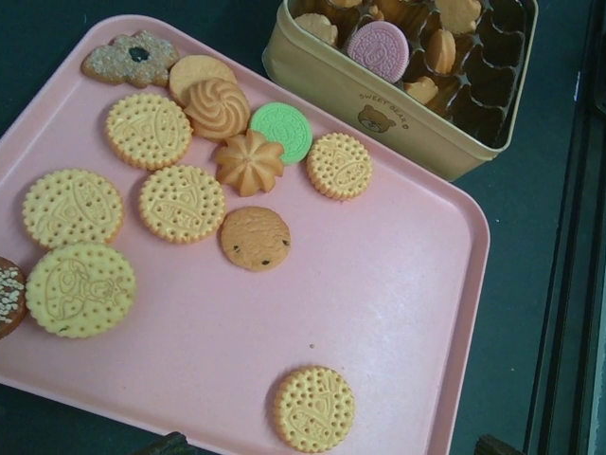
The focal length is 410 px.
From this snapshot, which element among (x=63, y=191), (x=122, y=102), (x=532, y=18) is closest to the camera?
(x=63, y=191)

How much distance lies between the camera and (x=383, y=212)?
0.298m

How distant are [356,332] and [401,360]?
0.123 ft

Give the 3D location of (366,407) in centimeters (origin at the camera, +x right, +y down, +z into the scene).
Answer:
(4.0, 11.3, 25.5)

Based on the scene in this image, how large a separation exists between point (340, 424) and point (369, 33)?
9.85 inches

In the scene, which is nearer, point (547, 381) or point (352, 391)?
point (352, 391)

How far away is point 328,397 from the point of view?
9.42 inches

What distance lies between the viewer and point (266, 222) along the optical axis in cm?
26.1

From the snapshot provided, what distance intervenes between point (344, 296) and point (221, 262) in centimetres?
8.2

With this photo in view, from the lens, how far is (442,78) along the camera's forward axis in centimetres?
29.4

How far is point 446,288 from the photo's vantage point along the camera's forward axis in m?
0.299

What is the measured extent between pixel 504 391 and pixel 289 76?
276 millimetres

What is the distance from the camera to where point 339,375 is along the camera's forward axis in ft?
0.806

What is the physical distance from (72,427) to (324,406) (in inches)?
5.09

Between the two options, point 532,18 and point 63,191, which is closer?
point 63,191

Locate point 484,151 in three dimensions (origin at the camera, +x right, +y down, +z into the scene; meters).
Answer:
(0.126, -0.053, 0.278)

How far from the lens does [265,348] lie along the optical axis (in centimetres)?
24.6

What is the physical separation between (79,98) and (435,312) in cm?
26.8

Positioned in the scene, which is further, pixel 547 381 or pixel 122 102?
pixel 547 381

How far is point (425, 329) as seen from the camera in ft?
0.932

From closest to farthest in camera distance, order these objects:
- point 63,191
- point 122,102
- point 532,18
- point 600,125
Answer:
point 63,191 → point 122,102 → point 532,18 → point 600,125

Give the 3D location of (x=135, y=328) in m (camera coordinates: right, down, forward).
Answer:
(-0.090, 0.054, 0.228)

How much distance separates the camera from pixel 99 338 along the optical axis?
0.724ft
